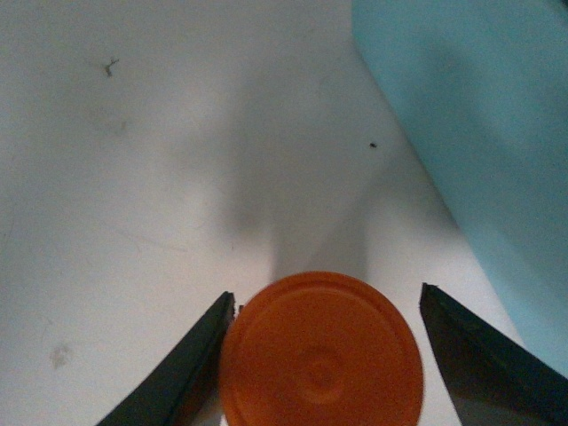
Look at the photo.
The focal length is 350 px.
<question>I want the one farther from the camera, the spot at pixel (x=451, y=388) or the spot at pixel (x=186, y=255).</question>
<answer>The spot at pixel (x=186, y=255)</answer>
<question>Distance of the spot at pixel (x=118, y=330) relative to the spot at pixel (x=186, y=255)?</question>
<answer>1.8 inches</answer>
<question>In three-dimensional space, how far apart are the spot at pixel (x=483, y=335) and the spot at pixel (x=537, y=351)?</question>
<answer>3.4 inches</answer>
<question>Give me the depth of the spot at pixel (x=537, y=351).</question>
<answer>5.4 inches</answer>
<question>How far away from the viewer does the spot at pixel (x=483, y=335) sit?</question>
<answer>3.0 inches</answer>
<question>Judging by depth only, is the spot at pixel (x=98, y=95) nearer to the viewer than the spot at pixel (x=146, y=295)? Return a boolean.</question>
<answer>False</answer>
<question>At what distance from the camera does the spot at pixel (x=118, y=330) appear?</question>
<answer>6.2 inches</answer>
